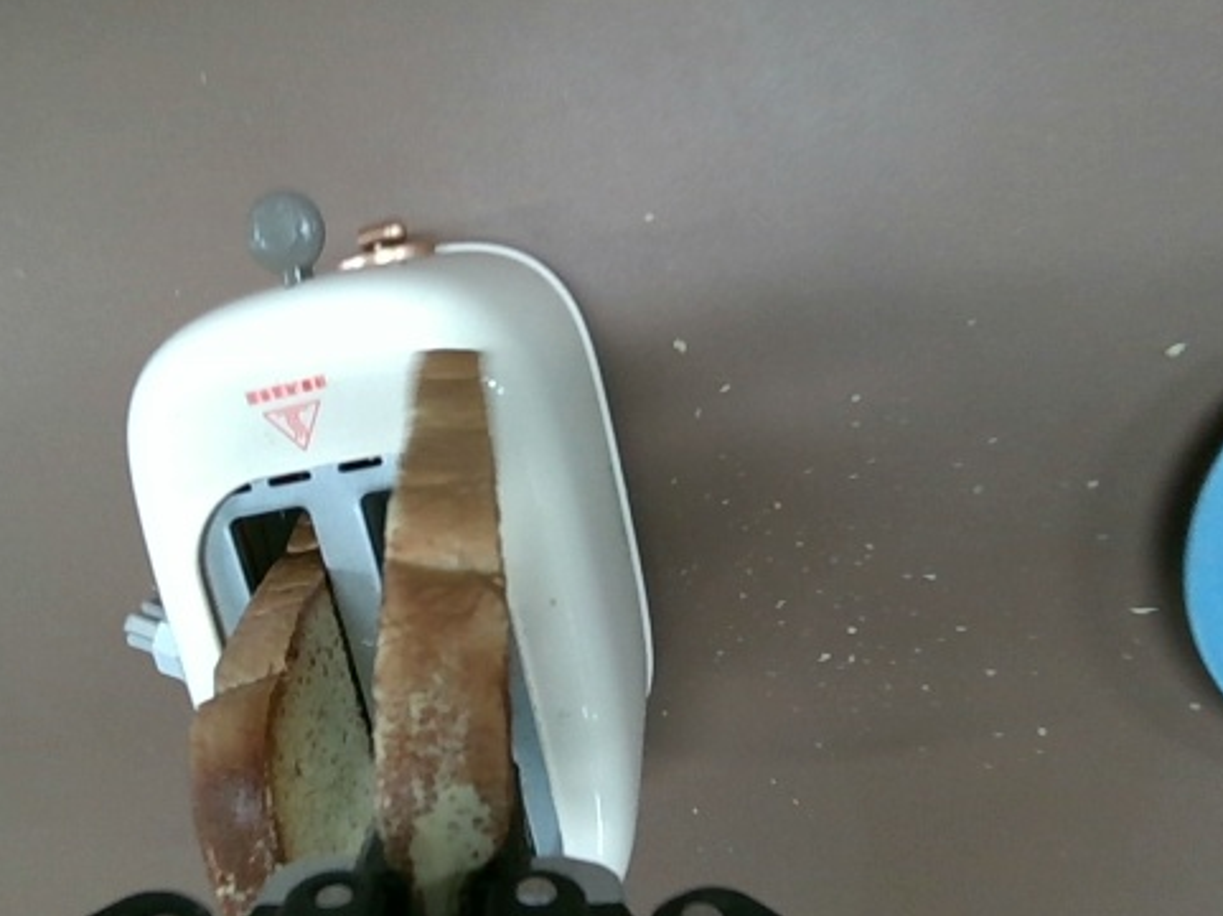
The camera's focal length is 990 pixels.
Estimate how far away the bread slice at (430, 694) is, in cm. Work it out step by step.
Actual span ~ 1.7 cm
Endpoints: (375, 696), (507, 692)
Span in the image = sqrt((507 - 375)**2 + (696 - 692)**2) = 132 px
Distance from the camera = focal length * actual span / span in the image = 990 * 1.7 / 132 = 12.8 cm
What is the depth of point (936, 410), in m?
0.41
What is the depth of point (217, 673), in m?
0.25
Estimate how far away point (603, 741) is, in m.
0.29
